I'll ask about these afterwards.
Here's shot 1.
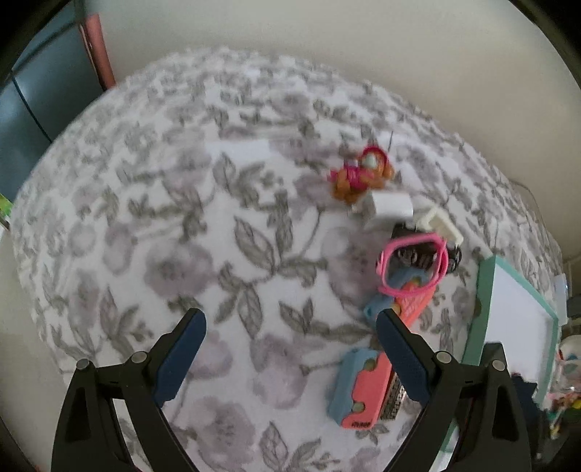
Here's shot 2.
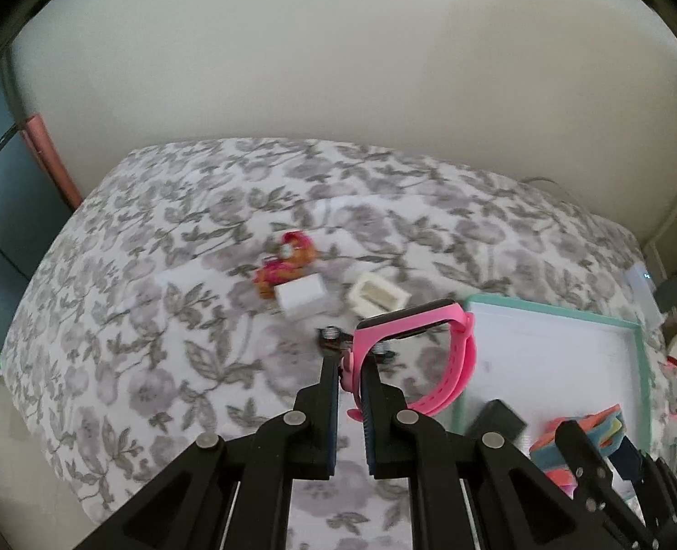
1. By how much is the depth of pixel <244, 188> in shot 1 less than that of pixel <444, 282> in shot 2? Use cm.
6.1 cm.
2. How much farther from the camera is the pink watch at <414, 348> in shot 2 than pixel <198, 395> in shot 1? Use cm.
10.7 cm.
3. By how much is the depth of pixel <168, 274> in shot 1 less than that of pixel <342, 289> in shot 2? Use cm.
11.1 cm.
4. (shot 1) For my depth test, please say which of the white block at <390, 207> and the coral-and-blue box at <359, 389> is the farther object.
The white block.
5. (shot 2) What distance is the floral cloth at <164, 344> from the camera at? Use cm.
~26.7 cm.
